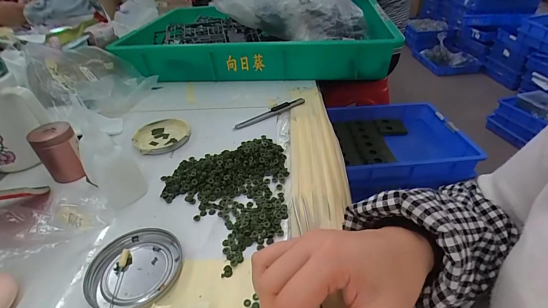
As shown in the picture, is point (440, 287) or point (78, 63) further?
point (78, 63)

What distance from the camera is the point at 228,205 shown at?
0.319m

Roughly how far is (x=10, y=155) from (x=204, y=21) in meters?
0.490

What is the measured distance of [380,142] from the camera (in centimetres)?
104.6

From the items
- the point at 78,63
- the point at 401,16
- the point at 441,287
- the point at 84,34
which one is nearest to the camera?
the point at 441,287

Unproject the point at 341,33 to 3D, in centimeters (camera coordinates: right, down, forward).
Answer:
(14.2, -25.3, 61.3)

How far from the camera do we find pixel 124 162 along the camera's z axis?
310 mm

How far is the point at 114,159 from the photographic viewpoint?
0.998 feet

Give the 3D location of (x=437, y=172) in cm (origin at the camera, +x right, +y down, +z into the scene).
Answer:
(48.9, 5.5, 87.8)

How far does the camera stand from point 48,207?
0.318m

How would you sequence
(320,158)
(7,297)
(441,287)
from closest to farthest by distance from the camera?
1. (441,287)
2. (7,297)
3. (320,158)

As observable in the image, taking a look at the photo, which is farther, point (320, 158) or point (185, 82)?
point (185, 82)

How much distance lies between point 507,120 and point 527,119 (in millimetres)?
88

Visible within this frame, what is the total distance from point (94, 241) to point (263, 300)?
0.660 feet

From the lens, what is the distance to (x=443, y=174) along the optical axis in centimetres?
88.6

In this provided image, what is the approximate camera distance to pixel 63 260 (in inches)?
10.66

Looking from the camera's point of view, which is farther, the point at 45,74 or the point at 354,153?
the point at 354,153

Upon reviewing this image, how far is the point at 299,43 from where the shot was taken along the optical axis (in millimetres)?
506

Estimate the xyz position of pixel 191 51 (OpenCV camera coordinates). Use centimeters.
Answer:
(-15.4, -19.0, 54.4)

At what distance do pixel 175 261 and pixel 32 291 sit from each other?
0.384 ft

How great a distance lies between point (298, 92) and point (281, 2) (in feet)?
0.699

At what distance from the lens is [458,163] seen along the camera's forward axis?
0.866m

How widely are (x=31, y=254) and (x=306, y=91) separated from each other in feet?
1.433
